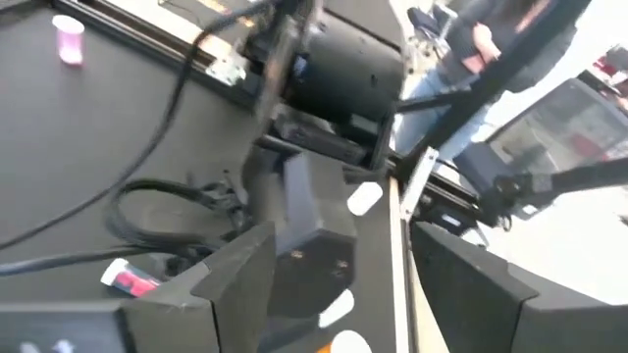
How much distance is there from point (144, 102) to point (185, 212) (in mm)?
208

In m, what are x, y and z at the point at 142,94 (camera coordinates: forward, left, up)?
(0.503, 0.277, 0.135)

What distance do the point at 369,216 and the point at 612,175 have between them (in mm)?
450

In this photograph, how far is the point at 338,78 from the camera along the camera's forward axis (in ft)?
0.558

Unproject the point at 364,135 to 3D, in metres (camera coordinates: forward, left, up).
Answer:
(0.191, -0.029, 0.026)

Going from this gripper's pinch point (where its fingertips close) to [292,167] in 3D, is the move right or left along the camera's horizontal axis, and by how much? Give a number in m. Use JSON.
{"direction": "left", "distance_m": 0.023}

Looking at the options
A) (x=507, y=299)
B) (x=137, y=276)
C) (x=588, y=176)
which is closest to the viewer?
(x=507, y=299)

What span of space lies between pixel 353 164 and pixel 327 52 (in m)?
0.064

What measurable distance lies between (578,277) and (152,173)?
2.651 meters

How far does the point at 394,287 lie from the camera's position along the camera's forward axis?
494 millimetres

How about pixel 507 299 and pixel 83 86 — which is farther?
pixel 83 86

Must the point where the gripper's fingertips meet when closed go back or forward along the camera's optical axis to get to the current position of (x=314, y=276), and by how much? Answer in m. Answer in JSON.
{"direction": "forward", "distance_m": 0.044}

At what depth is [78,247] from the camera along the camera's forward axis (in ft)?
1.084

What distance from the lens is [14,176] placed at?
0.343 meters

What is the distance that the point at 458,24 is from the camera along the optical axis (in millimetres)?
1045

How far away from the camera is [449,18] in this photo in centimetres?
332.2

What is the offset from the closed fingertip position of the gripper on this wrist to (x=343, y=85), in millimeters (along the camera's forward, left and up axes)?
(63, -5, 70)

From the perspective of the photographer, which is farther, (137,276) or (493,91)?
(493,91)

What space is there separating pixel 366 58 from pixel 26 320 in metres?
0.170

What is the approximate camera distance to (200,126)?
1.698 feet

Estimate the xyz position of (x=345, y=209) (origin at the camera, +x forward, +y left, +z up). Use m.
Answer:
(0.153, -0.014, -0.014)

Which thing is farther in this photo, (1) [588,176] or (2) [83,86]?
(1) [588,176]

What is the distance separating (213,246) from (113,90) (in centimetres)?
40.2

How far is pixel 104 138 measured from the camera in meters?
0.423

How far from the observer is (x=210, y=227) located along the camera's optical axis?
0.415 meters

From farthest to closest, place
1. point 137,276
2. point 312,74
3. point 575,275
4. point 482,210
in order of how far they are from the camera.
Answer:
point 575,275 > point 482,210 > point 137,276 > point 312,74

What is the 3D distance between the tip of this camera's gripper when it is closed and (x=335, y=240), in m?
0.031
